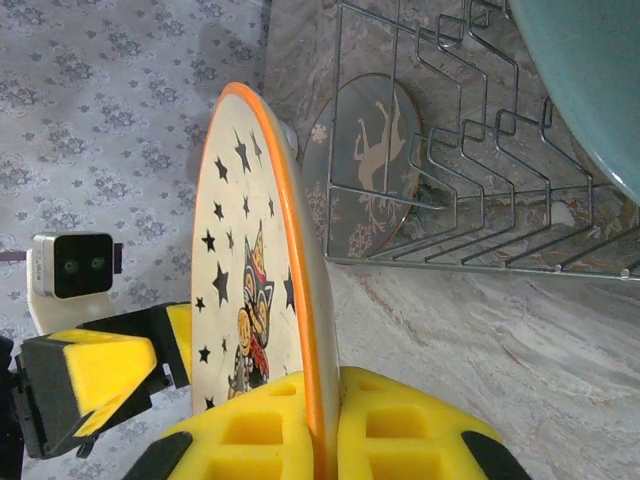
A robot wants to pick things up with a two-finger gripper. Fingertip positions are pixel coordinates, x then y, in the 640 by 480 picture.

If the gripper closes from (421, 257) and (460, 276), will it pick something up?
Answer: No

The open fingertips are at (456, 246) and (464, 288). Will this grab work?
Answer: Yes

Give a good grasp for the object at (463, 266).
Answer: [[456, 248], [464, 285]]

